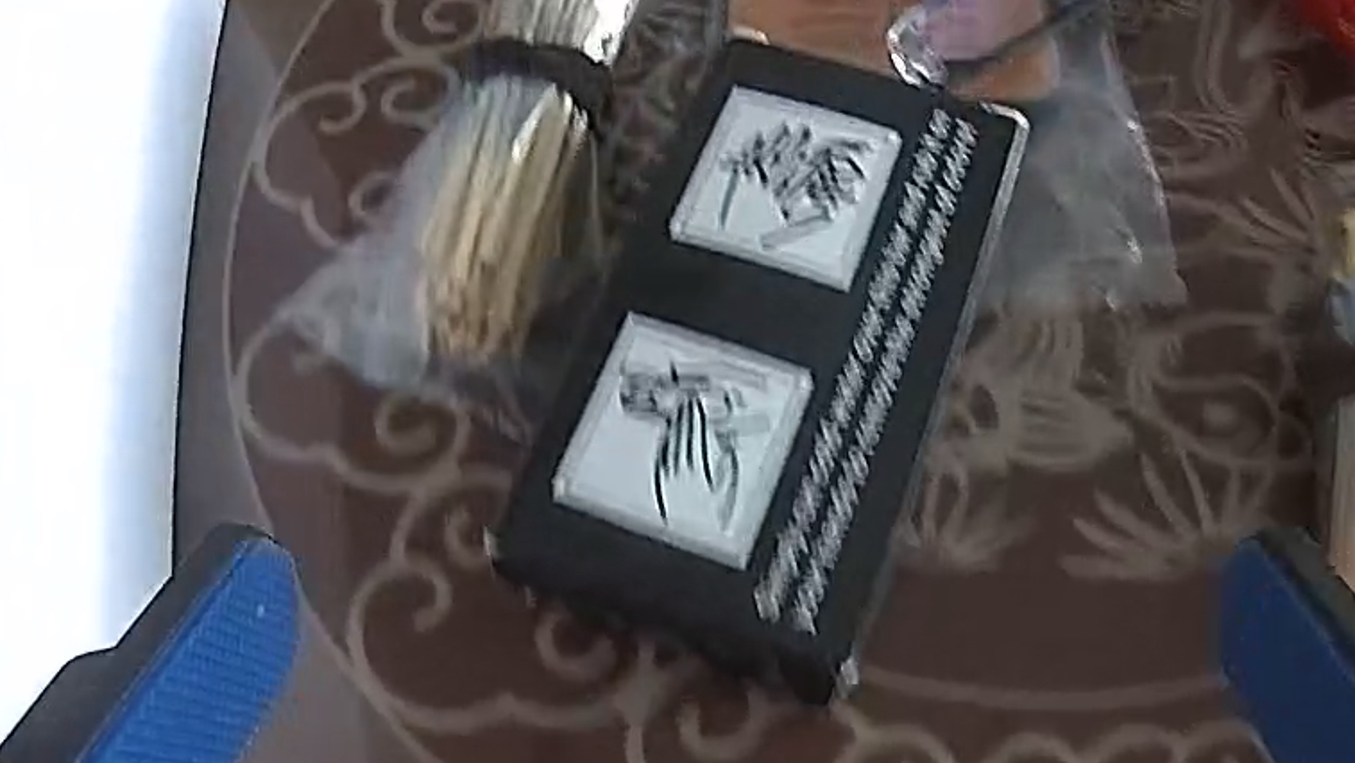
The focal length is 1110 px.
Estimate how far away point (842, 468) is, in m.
0.162
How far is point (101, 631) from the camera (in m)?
0.154
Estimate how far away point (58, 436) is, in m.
0.156
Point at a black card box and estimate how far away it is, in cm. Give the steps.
Location: (722, 462)
Endpoints: (599, 297), (934, 414)
Size in the image = √((934 − 599)² + (414 − 297)²) = 355 px
Physical size ≈ 5.6 cm
Distance = focal length × physical size ÷ size in the image = 1110 × 5.6 ÷ 355 = 17.5 cm
